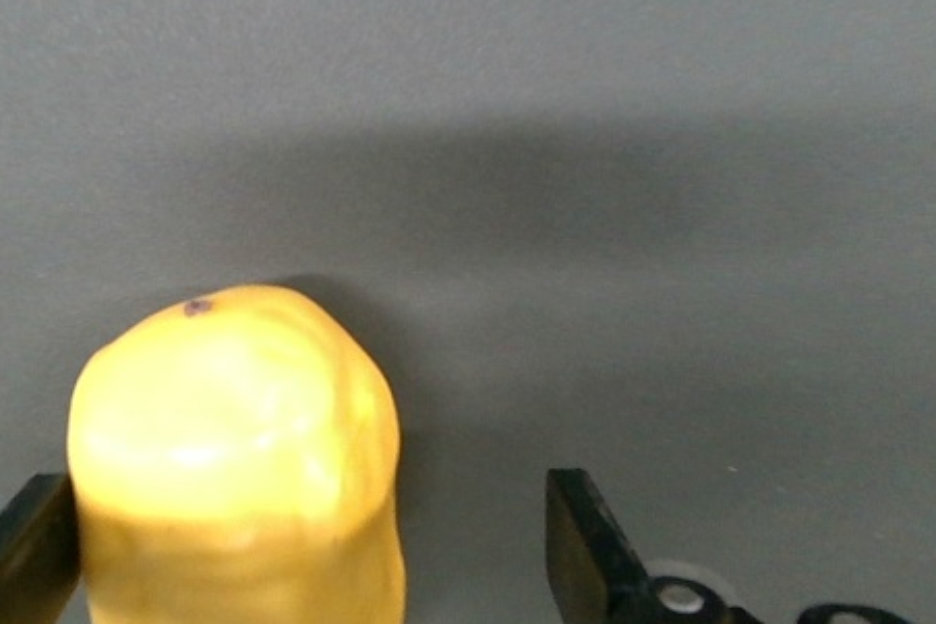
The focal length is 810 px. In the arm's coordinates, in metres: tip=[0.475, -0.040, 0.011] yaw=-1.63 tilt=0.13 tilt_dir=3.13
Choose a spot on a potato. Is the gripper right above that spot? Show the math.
Potato: at (241, 492)
Going straight down, the gripper lands at: (314, 524)
Error right in the image ≈ -0.009 m
Error up in the image ≈ 0.024 m
Image right, in the arm's axes = (cos(yaw), sin(yaw)) = (cos(-1.63), sin(-1.63)) = (-0.059, -0.998)
Image up, in the arm's axes = (-sin(yaw), cos(yaw)) = (0.998, -0.059)
Move = error right · image right + error up · image up = -0.009 · (-0.059, -0.998) + 0.024 · (0.998, -0.059) = (0.024, 0.008) m
Target = tip + move = (0.475, -0.040) + (0.024, 0.008) = (0.499, -0.032) m
Length of the move = √(0.024² + 0.008²) = 0.025 m
Lined up (within 0.02 m)? 0.025 ≥ 0.02, so no
